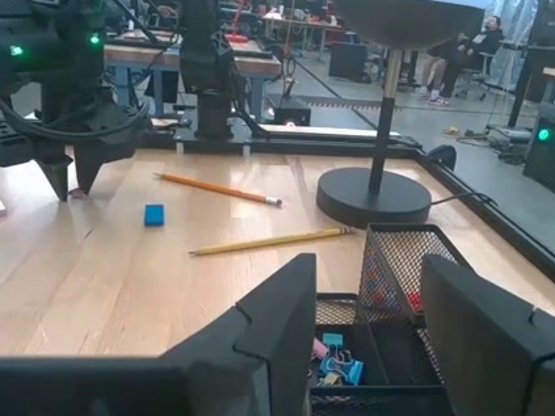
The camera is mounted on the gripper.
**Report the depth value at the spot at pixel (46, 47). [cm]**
40.5

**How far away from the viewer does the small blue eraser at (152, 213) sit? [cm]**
50.0

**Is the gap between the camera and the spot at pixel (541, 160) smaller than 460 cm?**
yep

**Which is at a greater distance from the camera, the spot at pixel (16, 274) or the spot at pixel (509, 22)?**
spot at pixel (509, 22)

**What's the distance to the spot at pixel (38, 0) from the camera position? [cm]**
39.6

